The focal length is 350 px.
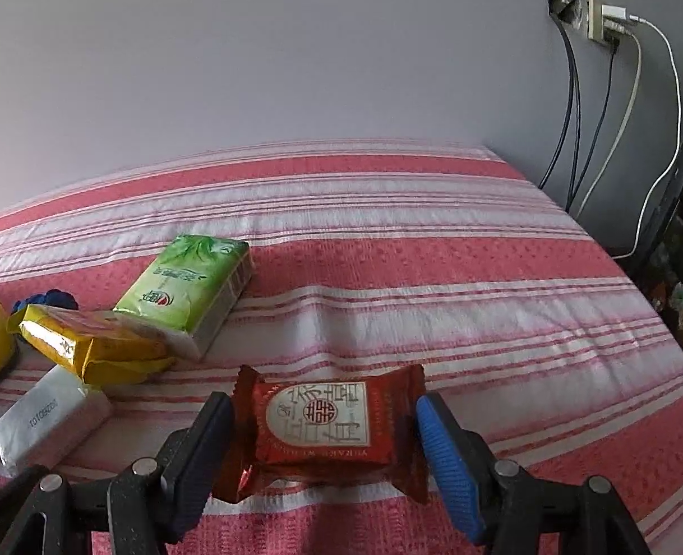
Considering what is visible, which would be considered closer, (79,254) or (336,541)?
(336,541)

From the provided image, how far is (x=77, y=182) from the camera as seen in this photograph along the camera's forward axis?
0.35m

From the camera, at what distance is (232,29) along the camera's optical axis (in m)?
0.30

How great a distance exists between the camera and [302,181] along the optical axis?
0.31 m

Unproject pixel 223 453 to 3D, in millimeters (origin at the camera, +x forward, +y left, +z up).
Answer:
(90, 36, -53)

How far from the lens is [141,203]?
0.942 feet

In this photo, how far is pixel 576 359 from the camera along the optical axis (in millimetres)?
161

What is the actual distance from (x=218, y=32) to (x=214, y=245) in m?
0.29

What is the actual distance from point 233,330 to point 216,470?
0.310 feet

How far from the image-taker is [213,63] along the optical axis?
31.8 cm

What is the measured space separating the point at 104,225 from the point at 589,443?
0.39 meters

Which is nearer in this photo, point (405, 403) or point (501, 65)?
point (405, 403)

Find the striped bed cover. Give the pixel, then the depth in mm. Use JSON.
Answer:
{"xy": [432, 281], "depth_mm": 207}

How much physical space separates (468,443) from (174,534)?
77 millimetres

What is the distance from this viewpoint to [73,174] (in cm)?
34.9

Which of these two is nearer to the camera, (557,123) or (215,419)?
(215,419)

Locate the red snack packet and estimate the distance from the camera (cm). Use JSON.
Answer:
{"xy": [328, 420], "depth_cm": 10.3}

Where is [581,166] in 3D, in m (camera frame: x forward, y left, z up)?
(0.473, -0.418, 0.202)

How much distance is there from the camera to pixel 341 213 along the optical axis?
26.4 cm
